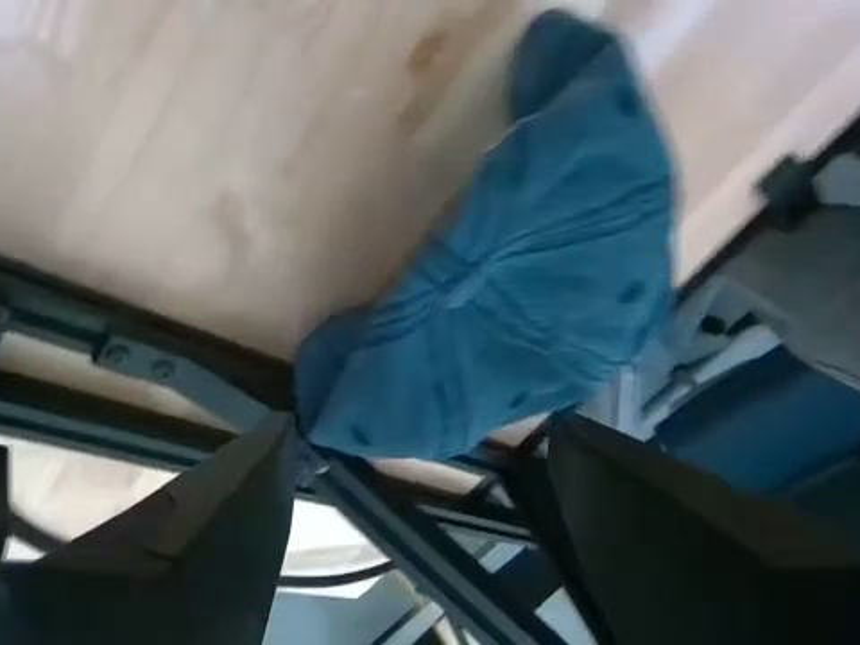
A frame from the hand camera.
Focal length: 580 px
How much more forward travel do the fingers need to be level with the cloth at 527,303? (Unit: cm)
~9.6 centimeters
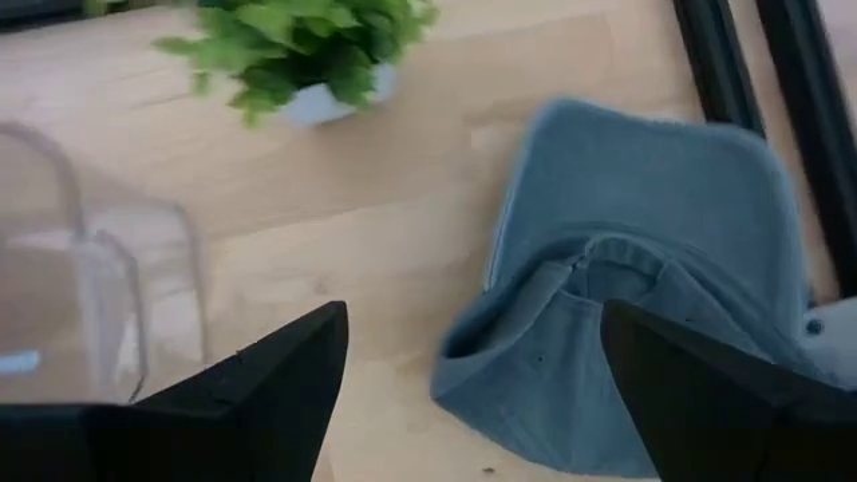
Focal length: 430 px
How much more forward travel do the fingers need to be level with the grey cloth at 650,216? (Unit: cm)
~13.8 centimeters
